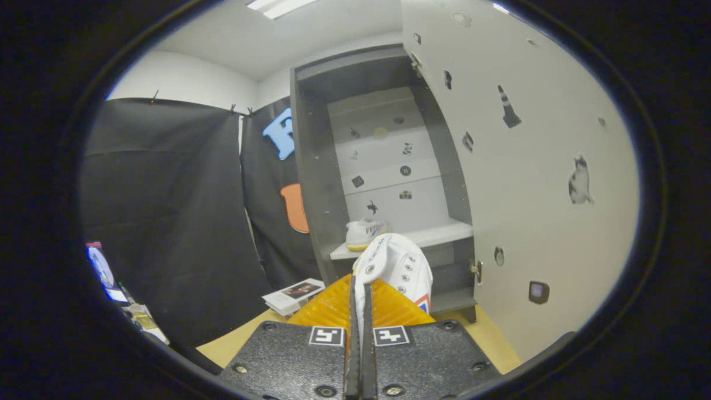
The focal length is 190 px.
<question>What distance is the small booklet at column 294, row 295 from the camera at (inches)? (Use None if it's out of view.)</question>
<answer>24.2 inches</answer>
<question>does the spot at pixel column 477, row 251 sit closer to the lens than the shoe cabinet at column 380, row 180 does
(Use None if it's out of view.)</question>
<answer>Yes</answer>
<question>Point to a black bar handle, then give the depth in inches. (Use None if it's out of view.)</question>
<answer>None</answer>
